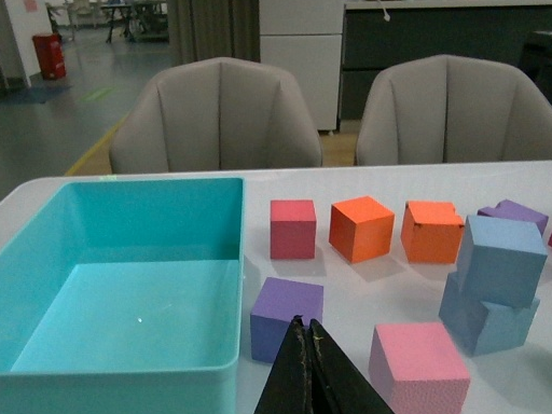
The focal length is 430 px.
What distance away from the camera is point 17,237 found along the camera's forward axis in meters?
0.428

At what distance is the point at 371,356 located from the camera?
0.387 metres

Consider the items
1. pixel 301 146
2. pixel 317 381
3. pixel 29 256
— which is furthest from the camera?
pixel 301 146

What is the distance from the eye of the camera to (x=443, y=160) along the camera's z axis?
1.077m

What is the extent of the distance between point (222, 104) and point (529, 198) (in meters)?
0.672

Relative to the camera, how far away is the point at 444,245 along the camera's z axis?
549 millimetres

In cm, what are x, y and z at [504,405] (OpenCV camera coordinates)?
(20.0, 17.5, 37.7)

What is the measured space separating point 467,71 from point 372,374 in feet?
2.918

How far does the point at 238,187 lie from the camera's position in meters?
0.566

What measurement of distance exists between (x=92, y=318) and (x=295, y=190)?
0.418 m

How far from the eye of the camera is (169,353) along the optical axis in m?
0.427

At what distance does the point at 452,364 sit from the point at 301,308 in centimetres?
13.2

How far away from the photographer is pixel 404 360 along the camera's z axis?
338 millimetres

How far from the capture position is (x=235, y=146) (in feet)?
3.408

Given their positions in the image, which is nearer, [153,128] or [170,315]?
[170,315]

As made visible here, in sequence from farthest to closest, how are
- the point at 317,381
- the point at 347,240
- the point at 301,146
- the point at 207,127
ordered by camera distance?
the point at 207,127 > the point at 301,146 > the point at 347,240 > the point at 317,381

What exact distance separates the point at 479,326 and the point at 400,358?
0.118 m

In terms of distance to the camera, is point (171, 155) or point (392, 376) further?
point (171, 155)

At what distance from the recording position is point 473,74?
104.2 cm

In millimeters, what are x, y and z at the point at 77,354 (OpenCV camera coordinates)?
(-204, 151, 423)

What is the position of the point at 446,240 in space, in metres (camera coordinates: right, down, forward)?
(0.213, 0.043, 0.546)

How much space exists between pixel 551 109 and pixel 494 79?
0.138 metres

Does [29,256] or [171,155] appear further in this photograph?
[171,155]
